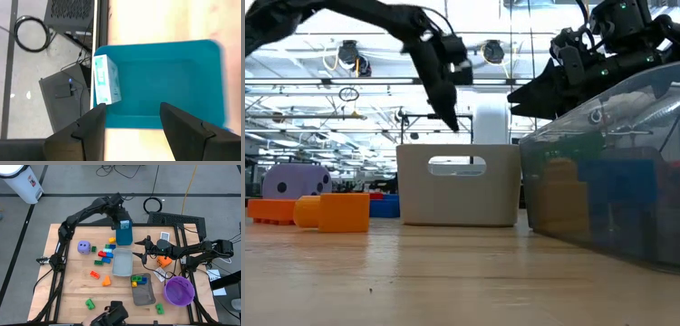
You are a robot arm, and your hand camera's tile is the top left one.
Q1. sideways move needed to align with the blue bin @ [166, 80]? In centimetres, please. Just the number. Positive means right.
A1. 7.9

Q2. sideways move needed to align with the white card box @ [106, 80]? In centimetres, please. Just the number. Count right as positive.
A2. -2.7

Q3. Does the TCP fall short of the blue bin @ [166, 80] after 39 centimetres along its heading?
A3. no

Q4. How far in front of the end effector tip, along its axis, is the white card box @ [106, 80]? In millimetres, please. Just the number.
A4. 86

